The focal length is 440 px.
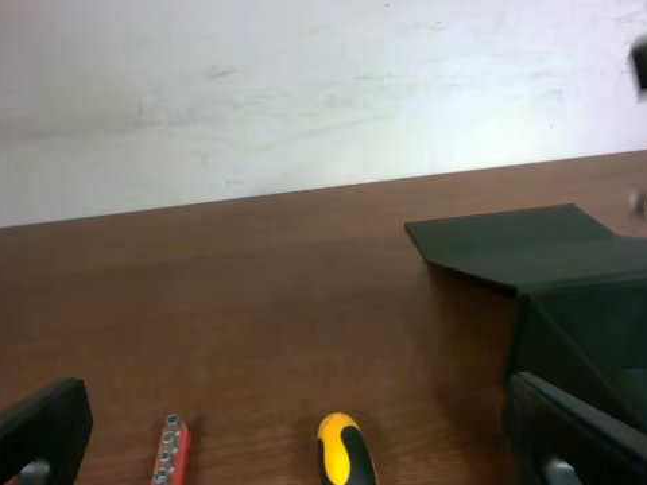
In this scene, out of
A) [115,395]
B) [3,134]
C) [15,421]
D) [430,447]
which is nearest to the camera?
[15,421]

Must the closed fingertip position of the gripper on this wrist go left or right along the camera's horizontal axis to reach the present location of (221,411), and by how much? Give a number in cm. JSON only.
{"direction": "left", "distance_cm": 6.6}

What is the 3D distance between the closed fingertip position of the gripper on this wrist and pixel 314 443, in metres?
0.207

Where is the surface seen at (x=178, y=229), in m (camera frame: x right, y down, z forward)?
(-0.190, -0.017, 0.562)

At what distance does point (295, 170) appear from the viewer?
0.629 meters

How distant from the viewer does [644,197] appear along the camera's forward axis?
1.808 ft

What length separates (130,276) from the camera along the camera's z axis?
0.467 m

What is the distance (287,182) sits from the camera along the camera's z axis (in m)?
0.636

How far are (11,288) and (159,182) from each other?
0.230 metres

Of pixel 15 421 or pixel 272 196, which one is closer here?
pixel 15 421

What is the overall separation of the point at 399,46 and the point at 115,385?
19.75 inches

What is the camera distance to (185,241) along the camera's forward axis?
531 mm

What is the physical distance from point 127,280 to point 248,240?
5.65 inches

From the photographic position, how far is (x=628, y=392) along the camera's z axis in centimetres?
29.7

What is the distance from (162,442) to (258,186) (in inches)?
16.61

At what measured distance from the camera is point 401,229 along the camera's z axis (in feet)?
1.710

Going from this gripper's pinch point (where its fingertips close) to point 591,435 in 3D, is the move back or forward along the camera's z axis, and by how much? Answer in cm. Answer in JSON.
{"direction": "back", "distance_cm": 2.4}

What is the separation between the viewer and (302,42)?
54.4cm

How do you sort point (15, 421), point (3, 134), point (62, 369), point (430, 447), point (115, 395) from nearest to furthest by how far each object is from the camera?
point (15, 421) < point (430, 447) < point (115, 395) < point (62, 369) < point (3, 134)

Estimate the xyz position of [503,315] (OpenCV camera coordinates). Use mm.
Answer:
(151, 62, 376)

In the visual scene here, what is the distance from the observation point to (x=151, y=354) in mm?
358

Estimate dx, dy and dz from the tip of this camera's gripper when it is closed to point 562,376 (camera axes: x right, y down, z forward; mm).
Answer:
(139, 41, 154)

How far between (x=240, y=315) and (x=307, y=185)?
293 millimetres

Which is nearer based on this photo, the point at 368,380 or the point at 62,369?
the point at 368,380

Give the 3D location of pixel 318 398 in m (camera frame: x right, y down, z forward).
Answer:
(-0.004, 0.111, 0.311)

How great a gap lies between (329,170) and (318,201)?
0.189 feet

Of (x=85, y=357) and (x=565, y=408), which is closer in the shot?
(x=565, y=408)
